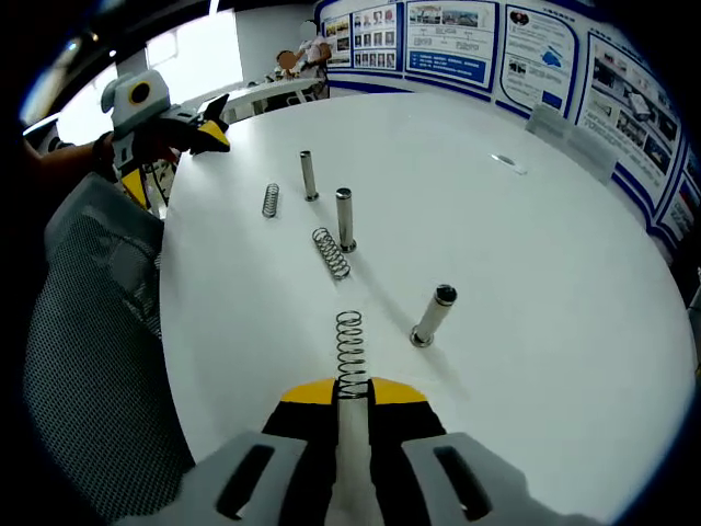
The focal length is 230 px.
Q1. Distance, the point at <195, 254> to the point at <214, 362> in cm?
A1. Around 12.9 cm.

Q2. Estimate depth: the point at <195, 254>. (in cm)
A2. Around 20.8 cm.

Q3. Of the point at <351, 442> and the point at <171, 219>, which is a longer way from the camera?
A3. The point at <171, 219>.

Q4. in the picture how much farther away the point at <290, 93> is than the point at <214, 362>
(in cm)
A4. Around 161.0 cm.

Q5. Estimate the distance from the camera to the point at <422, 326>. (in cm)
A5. Around 13.4 cm.

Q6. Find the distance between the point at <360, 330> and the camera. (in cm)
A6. Around 15.8 cm.

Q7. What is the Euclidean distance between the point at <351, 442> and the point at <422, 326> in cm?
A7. Around 8.5 cm.

